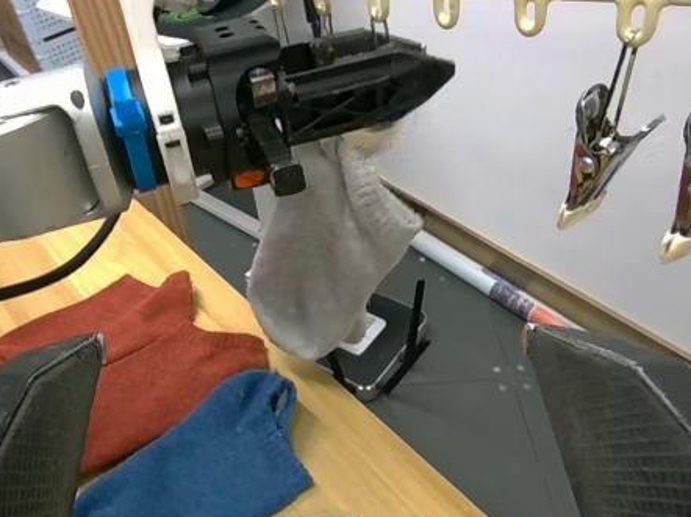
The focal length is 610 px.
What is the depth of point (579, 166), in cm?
21.6
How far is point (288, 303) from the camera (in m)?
0.391
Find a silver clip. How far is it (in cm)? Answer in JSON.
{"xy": [602, 150], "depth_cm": 20.9}
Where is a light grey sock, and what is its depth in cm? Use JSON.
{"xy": [335, 236], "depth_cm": 34.1}
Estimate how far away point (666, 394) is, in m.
0.071
